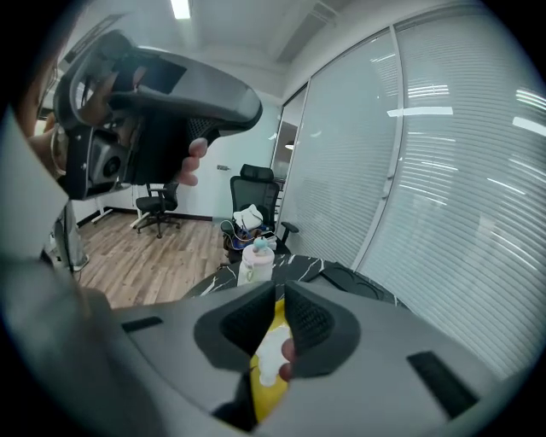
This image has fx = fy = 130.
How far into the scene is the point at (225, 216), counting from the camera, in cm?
229.6 cm.
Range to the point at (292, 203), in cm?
131.8 cm.
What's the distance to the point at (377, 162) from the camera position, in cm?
52.5 cm.
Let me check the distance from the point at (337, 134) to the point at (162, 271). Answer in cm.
196.6 cm.
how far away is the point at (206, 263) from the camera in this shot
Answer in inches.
51.7 in.
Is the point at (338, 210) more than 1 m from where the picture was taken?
No.
